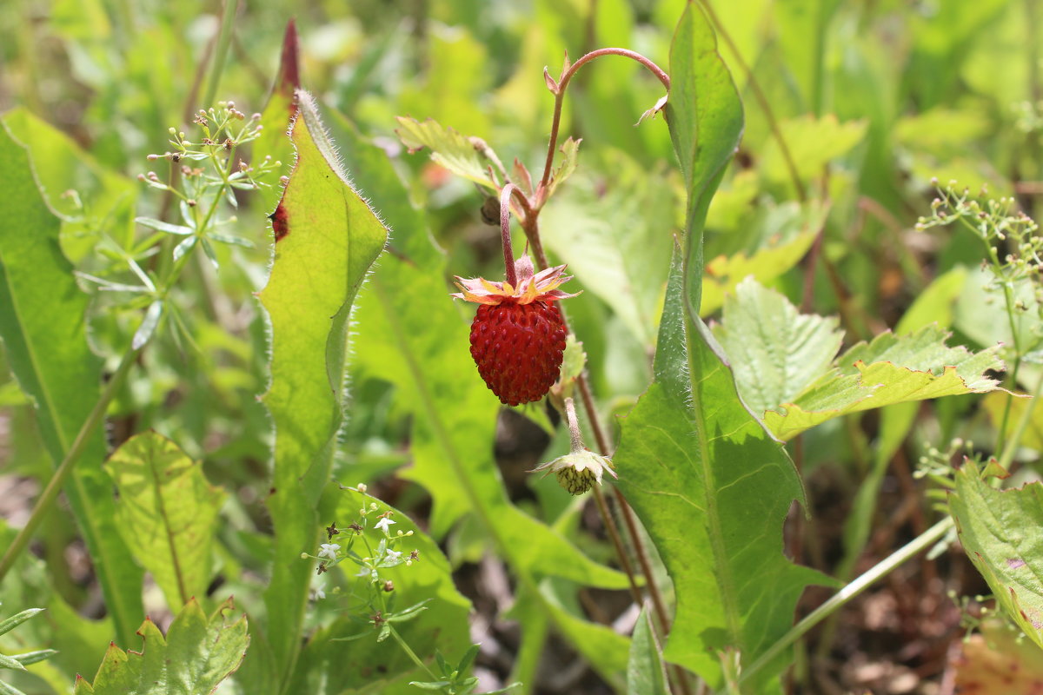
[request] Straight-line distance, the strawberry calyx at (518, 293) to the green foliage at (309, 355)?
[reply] I'd say 3.3cm.
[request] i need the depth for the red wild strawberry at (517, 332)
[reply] Somewhere near 16.1cm.
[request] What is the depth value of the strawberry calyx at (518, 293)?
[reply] Depth: 16.2cm.
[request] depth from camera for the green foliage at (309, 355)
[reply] 18.0cm.
